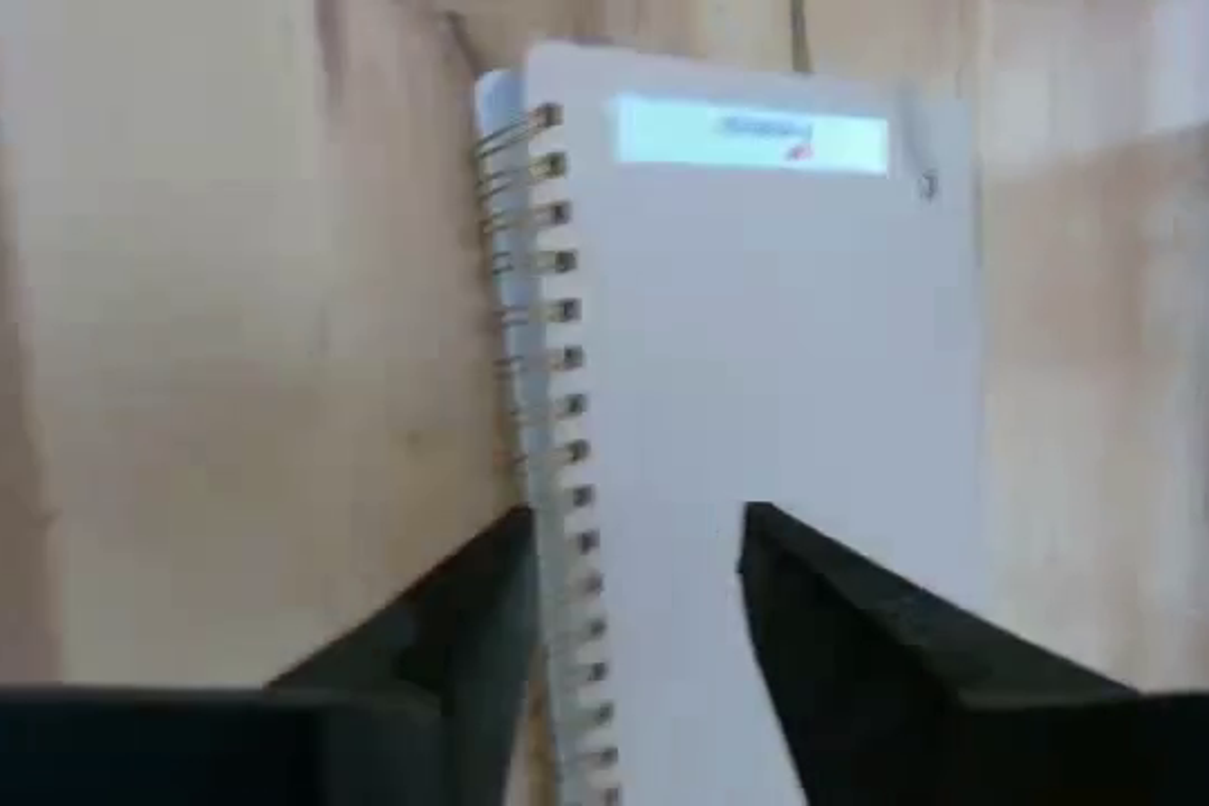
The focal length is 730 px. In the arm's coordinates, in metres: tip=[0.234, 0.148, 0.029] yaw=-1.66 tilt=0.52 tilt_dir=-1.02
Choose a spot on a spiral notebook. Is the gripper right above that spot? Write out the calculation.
Spiral notebook: at (730, 247)
Spot straight below the gripper: (545, 494)
Offset right in the image ≈ 0.043 m
Offset up in the image ≈ 0.051 m
Image right, in the arm's axes = (cos(yaw), sin(yaw)) = (cos(-1.66), sin(-1.66)) = (-0.089, -0.996)
Image up, in the arm's axes = (-sin(yaw), cos(yaw)) = (0.996, -0.089)
Move = offset right × image right + offset up × image up = 0.043 × (-0.089, -0.996) + 0.051 × (0.996, -0.089) = (0.047, -0.047) m
Goal = tip + move = (0.234, 0.148) + (0.047, -0.047) = (0.281, 0.101) m
Distance to move = √(0.047² + (-0.047)²) = 0.066 m
Lined up (within 0.02 m)? 0.066 ≥ 0.02, so no
